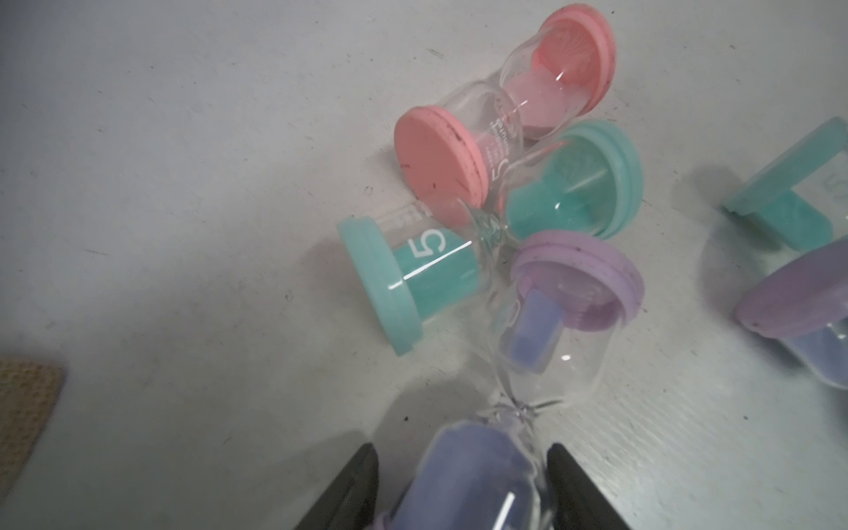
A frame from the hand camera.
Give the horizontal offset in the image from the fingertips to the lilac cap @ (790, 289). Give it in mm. Right: 134 mm
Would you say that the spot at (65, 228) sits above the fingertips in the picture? Yes
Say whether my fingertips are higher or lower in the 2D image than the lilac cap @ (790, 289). Lower
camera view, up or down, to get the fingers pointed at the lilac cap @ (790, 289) Up
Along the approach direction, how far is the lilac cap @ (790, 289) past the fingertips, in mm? 38 mm
